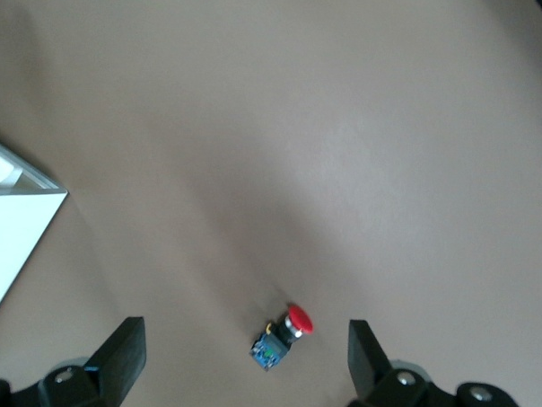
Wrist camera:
<question>What depth does the camera see the spot at (66, 82) at? Round it.</question>
<answer>18 in</answer>
<question>nearer the camera? the spot at (432, 168) or the spot at (41, 161)</question>
<answer>The spot at (432, 168)</answer>
<question>I'd like the distance from the camera to the spot at (307, 379). Round it.</question>
<answer>17 in</answer>
<question>How far does the spot at (533, 229) lie from the point of view of this shot? Round it.</question>
<answer>16 in</answer>
<question>how about the spot at (224, 135), is it farther than 40 in from the camera
(yes/no)</question>
<answer>No</answer>
<question>Range to the spot at (418, 46)? Round it.</question>
<answer>16 in</answer>
